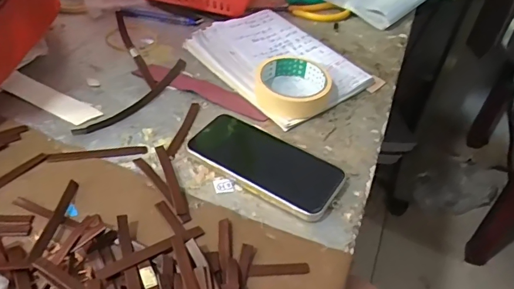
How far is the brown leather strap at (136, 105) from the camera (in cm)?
54.5
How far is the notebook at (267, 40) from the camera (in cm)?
61.4
